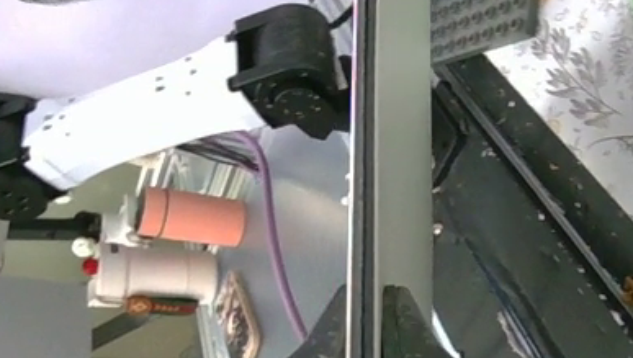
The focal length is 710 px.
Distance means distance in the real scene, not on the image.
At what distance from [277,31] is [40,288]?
2.371m

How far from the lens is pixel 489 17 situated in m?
0.504

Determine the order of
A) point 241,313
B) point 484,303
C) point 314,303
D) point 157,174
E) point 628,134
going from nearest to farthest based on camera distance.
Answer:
1. point 628,134
2. point 484,303
3. point 314,303
4. point 241,313
5. point 157,174

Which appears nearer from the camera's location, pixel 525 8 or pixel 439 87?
pixel 525 8

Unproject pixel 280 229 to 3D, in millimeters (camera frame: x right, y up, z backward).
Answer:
(-40, -60, -838)

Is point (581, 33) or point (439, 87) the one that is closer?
point (581, 33)

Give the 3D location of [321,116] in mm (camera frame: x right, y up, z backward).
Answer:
(5, 48, -553)

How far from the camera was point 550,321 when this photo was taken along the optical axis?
411 millimetres

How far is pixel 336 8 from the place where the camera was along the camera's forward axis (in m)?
0.793

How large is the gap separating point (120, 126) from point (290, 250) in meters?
0.280

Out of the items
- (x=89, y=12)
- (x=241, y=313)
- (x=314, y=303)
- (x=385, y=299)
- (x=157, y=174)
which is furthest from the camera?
(x=157, y=174)

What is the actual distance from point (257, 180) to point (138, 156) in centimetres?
33.2

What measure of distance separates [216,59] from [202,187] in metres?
0.497

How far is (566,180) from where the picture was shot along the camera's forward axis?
0.425 m

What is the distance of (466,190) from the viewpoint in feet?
1.670

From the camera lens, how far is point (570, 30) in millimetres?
440

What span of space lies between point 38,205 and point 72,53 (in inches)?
10.81

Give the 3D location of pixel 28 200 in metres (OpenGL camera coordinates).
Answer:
(-0.242, -0.019, -0.621)

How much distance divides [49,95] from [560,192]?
25.48 inches

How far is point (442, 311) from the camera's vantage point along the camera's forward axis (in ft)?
1.666

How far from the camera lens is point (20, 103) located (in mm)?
624

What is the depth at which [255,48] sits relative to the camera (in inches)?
21.55

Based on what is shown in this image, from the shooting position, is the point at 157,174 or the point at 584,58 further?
the point at 157,174
